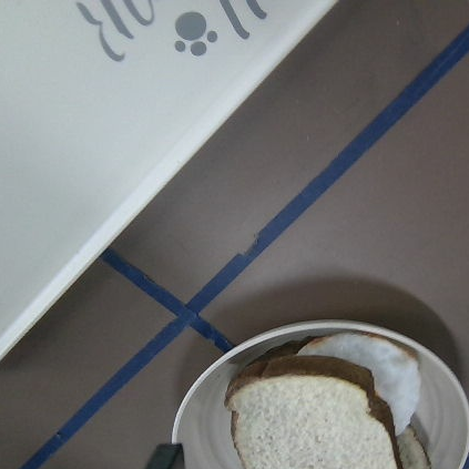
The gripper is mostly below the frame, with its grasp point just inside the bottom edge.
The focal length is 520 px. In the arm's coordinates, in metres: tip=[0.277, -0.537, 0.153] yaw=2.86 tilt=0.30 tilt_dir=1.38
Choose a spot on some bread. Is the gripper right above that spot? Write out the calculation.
Bread: pixel (312, 421)
Spot straight below the gripper: (312, 257)
Error right in the picture ≈ -0.004 m
Error up in the picture ≈ -0.088 m
Picture right, in the arm's axes = (cos(yaw), sin(yaw)) = (cos(2.86), sin(2.86)) = (-0.961, 0.278)
Picture up, in the arm's axes = (-sin(yaw), cos(yaw)) = (-0.278, -0.961)
Move = error right · picture right + error up · picture up = -0.004 · (-0.961, 0.278) + (-0.088) · (-0.278, -0.961) = (0.028, 0.083) m
Goal = tip + move = (0.277, -0.537) + (0.028, 0.083) = (0.305, -0.454) m
Distance to move = √(0.028² + 0.083²) = 0.088 m
Lined up (within 0.02 m)? 0.088 ≥ 0.02, so no
